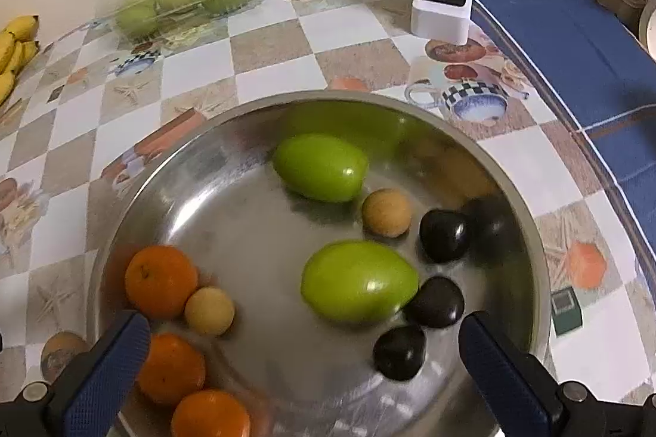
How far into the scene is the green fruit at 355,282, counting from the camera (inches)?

Approximately 6.1 inches.

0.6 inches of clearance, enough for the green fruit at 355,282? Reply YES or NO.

NO.

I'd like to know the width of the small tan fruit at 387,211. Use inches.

The small tan fruit at 387,211: about 1.0 inches.

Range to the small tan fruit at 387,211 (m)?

That's 0.182 meters.

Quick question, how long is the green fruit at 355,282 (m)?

Estimated 0.054 meters.

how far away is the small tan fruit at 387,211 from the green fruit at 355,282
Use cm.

It's about 4.5 centimeters.

